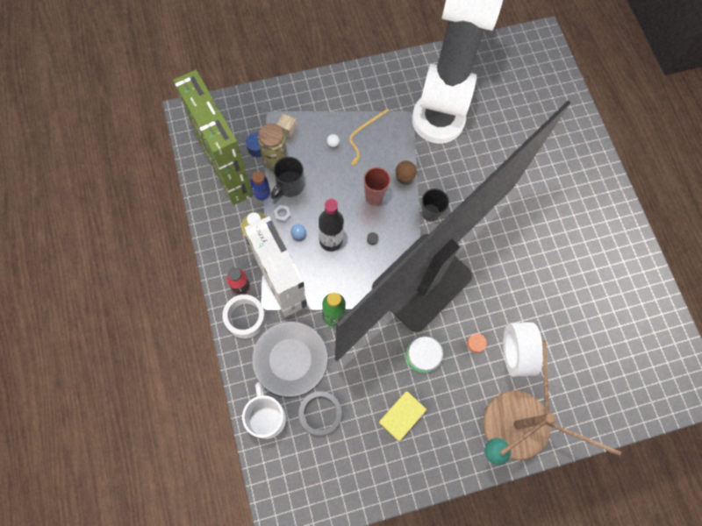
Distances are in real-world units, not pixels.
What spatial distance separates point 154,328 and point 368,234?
1.123m

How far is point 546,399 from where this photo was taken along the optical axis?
123.0cm

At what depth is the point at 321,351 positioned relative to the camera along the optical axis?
1467mm

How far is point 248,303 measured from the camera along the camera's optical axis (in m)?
1.510

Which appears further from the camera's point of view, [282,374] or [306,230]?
[306,230]

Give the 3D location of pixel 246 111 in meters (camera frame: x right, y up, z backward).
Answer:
(-0.286, 0.414, -1.677)

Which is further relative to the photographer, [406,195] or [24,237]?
[24,237]

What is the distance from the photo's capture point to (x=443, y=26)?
9.058ft

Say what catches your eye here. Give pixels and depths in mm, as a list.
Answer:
- sponge (402,415): 1416 mm
- ball (298,231): 1532 mm

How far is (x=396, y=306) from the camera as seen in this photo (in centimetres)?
151.1

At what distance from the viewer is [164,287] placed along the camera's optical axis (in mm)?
2348

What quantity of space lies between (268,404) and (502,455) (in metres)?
0.540

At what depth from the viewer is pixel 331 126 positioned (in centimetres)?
167.0

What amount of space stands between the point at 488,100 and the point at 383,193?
0.457 m

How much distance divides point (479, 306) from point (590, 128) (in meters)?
0.614

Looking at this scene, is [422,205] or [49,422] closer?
[422,205]

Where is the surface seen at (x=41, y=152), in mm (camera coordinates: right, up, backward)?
(-1262, 453, -2505)

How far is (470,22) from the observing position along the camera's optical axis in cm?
138.1
